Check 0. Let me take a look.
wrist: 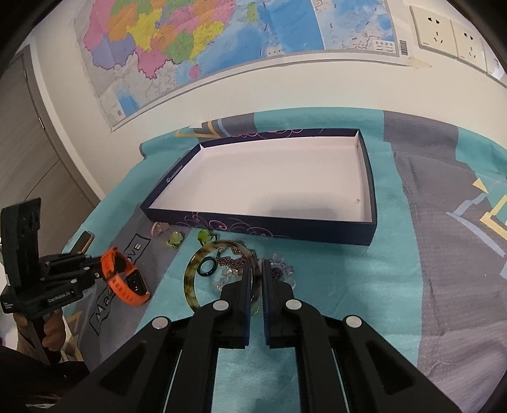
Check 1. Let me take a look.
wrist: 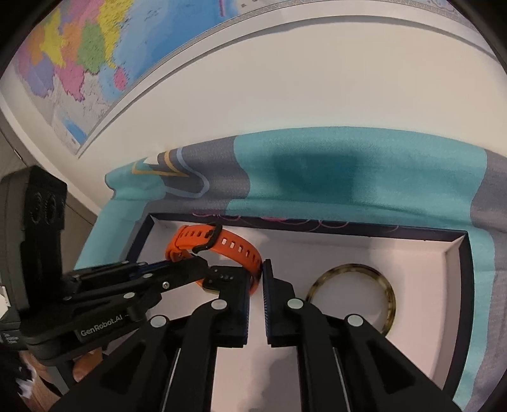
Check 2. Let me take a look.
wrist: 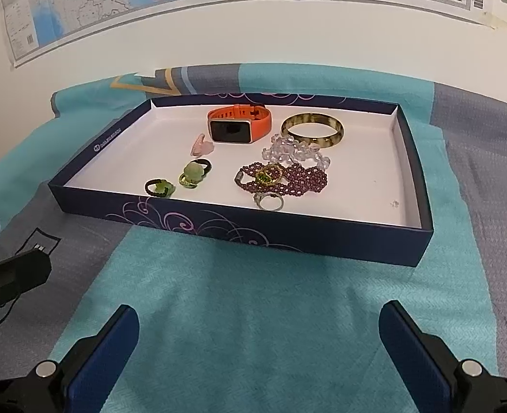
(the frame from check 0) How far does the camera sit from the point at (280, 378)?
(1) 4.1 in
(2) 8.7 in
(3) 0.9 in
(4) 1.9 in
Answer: (1) 4.1 in
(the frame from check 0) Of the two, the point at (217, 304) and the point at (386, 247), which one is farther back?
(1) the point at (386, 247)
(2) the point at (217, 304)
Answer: (1) the point at (386, 247)
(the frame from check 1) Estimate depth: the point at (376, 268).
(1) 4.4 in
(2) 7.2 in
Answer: (1) 4.4 in
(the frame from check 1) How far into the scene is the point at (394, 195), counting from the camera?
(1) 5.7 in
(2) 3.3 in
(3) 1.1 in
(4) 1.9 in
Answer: (1) 5.7 in
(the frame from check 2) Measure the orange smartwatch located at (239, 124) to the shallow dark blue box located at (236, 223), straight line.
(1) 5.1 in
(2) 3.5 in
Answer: (1) 5.1 in
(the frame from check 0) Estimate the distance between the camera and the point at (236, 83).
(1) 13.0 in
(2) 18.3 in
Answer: (1) 13.0 in
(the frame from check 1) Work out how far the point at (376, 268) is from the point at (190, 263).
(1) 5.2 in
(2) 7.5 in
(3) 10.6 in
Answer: (1) 5.2 in
